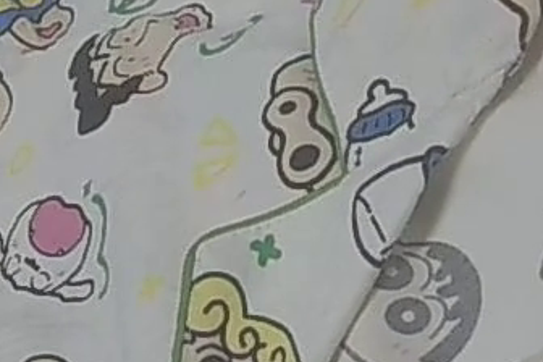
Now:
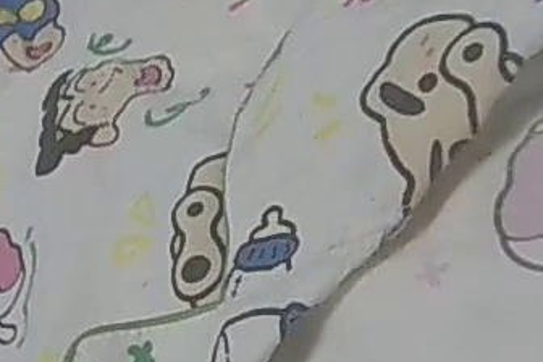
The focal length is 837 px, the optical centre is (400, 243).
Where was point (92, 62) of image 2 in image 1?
[120, 21]
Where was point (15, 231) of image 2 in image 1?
[68, 193]
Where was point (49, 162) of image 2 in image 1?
[93, 119]
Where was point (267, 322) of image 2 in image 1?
[408, 172]
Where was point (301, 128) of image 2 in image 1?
[394, 1]
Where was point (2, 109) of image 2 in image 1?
[19, 91]
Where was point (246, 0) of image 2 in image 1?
out of view
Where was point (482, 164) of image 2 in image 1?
out of view
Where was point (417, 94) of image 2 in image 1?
out of view
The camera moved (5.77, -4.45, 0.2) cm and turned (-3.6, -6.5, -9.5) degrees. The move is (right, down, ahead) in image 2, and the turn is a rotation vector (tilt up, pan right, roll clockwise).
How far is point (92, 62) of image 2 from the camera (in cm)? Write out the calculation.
Same point in image 1: (120, 21)
Lens distortion: too large to triangulate
Depth by eye ≈ 28.2 cm
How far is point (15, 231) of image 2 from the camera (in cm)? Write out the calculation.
Same point in image 1: (68, 193)
Lens distortion: too large to triangulate
Depth by eye ≈ 26.6 cm
